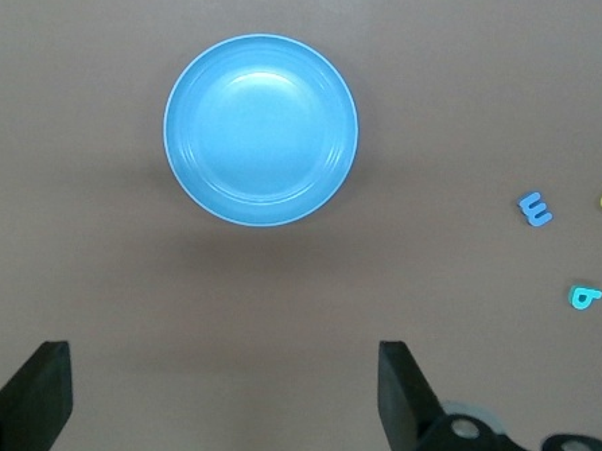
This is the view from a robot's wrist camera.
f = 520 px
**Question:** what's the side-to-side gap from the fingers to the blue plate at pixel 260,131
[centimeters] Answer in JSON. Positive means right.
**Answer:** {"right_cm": 1.2}

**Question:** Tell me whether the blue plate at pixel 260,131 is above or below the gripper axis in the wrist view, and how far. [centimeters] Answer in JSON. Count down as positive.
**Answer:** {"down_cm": -5.3}

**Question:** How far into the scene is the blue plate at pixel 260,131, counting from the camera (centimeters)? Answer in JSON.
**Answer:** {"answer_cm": 54.8}

